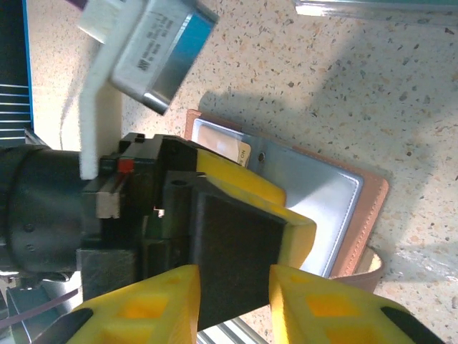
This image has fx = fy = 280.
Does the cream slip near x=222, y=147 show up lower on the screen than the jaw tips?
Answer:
no
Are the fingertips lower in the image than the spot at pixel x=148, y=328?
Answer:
no
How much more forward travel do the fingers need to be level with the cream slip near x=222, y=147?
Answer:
approximately 5in
